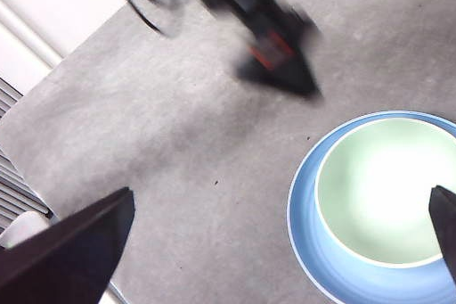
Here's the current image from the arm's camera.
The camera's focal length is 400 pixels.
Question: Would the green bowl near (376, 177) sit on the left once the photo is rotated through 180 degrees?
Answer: yes

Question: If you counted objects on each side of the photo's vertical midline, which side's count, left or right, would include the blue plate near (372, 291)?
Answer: right

